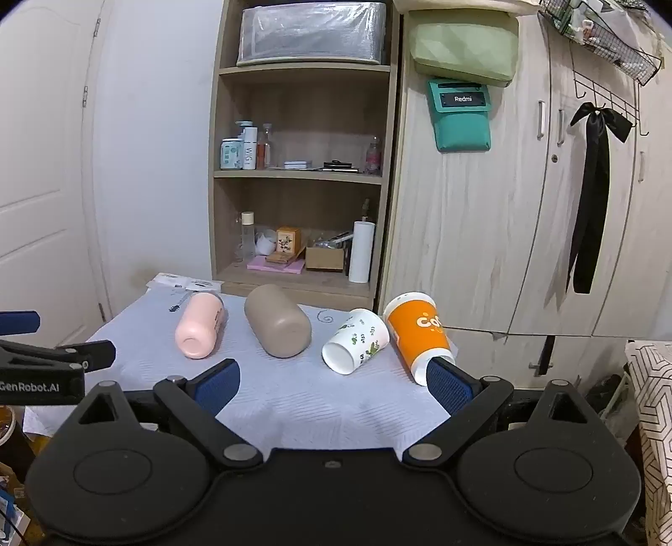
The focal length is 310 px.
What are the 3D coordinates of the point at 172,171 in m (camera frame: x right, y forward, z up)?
(-0.678, 1.137, 0.513)

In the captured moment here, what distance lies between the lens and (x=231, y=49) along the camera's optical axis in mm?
663

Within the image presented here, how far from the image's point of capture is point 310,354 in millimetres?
454

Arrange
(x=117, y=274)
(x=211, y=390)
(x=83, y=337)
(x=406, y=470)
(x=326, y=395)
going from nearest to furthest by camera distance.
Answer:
(x=406, y=470)
(x=211, y=390)
(x=326, y=395)
(x=83, y=337)
(x=117, y=274)

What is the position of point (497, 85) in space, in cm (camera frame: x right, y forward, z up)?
(36.5, 50.4, 45.2)

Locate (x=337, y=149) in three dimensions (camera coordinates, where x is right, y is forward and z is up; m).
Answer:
(0.021, 0.984, 0.480)

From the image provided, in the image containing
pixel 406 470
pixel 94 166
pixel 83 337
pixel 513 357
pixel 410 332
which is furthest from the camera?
pixel 83 337

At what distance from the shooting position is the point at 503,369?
0.86 m

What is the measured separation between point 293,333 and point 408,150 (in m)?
0.50

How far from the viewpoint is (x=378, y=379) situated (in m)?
0.41

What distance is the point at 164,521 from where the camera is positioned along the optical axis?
0.113 feet

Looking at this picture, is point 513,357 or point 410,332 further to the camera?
point 513,357

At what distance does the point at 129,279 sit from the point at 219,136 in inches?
39.82

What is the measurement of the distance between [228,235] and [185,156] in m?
0.50

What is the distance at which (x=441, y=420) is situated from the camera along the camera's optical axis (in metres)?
0.34

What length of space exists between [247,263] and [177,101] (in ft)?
2.59

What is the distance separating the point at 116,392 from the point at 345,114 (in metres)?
1.06

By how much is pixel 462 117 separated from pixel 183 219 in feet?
3.72

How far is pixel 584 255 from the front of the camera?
57.6 centimetres

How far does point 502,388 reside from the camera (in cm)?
8.0

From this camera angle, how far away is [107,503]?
0.03 metres

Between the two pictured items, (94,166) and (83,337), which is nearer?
(94,166)
